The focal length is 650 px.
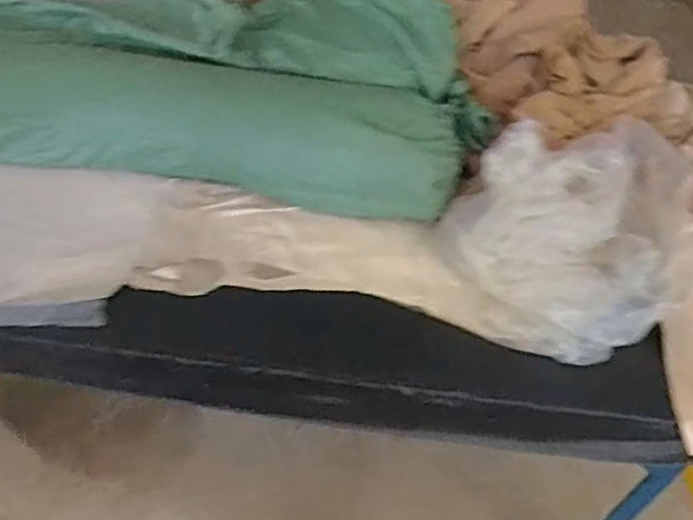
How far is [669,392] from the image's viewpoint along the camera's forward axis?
0.996m

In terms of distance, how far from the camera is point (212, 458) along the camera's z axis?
5.529ft

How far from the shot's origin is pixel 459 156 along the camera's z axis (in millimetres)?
1185

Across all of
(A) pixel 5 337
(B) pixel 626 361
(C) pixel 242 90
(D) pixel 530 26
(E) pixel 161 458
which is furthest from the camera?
(E) pixel 161 458

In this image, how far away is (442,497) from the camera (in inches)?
68.73

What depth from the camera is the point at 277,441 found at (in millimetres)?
1746

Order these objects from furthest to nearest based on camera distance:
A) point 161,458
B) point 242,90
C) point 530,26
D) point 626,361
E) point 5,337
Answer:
point 161,458 > point 530,26 > point 242,90 > point 626,361 > point 5,337

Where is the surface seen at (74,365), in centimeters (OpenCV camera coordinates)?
(-40.2, 15.5, 92.8)

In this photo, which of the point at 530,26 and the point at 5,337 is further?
the point at 530,26

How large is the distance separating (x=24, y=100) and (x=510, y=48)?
0.934m

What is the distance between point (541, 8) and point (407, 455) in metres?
1.163

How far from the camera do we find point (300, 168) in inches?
46.36

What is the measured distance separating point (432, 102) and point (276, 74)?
29.5 cm

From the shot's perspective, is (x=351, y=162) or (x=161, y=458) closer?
(x=351, y=162)

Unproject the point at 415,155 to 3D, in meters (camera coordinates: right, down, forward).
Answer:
(0.124, -0.190, 1.185)

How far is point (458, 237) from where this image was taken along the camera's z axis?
1084mm

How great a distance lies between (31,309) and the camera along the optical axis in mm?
941

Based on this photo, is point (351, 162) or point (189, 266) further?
point (351, 162)

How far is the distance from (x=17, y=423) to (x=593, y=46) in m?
1.639

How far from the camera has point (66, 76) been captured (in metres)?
1.141

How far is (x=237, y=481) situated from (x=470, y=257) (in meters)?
0.973

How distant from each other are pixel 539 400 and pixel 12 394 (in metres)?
1.369

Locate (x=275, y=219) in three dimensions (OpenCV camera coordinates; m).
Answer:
(-0.127, -0.072, 1.149)
